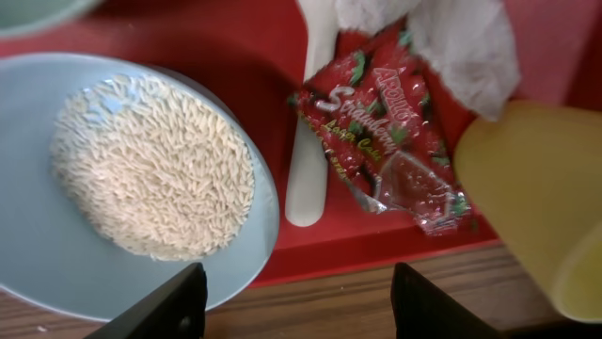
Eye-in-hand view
If someone accidentally deleted half the image and the yellow cup at (536, 197) survived, which half went, left or right?
left
If the robot turned its wrist camera as little as possible so that the yellow cup at (536, 197) ended up dead centre, would it turn right or left?
right
If this photo were mirrored horizontally, on which side of the gripper would the red snack wrapper at (382, 141) appear, left or right?
left
